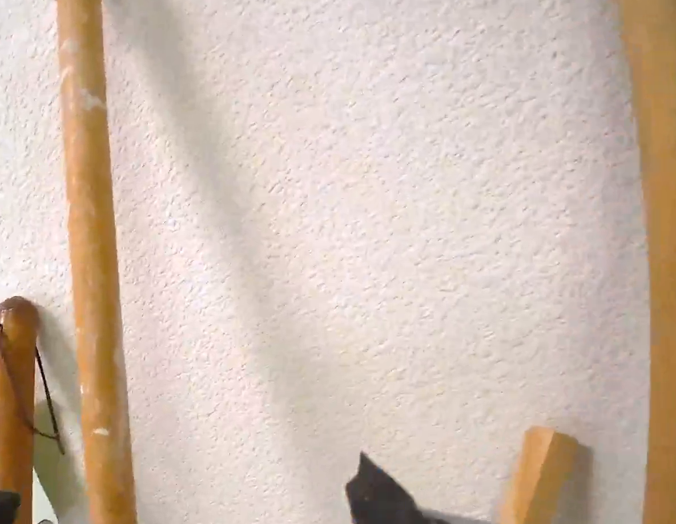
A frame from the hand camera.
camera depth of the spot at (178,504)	39.0 centimeters
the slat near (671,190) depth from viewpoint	23.5 centimeters
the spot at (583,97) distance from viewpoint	29.4 centimeters
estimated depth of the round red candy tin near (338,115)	not in the image
